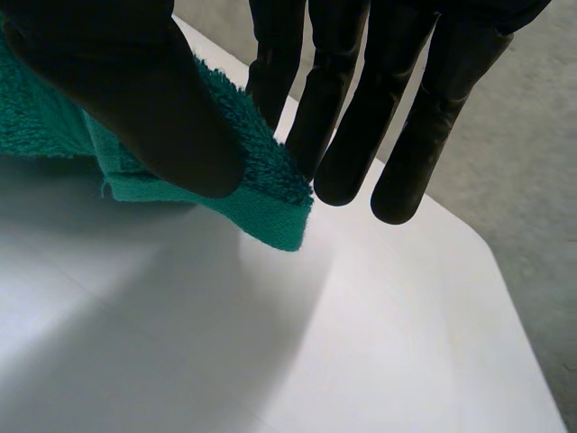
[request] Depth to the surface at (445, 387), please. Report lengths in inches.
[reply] Roughly 10.0 inches.
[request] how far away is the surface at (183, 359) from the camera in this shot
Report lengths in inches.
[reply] The surface at (183, 359) sits about 6.4 inches away.
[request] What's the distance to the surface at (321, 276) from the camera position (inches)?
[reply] It's roughly 10.6 inches from the lens.
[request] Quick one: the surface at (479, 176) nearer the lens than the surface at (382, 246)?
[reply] no
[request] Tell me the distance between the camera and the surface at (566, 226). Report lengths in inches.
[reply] Estimated at 23.4 inches.
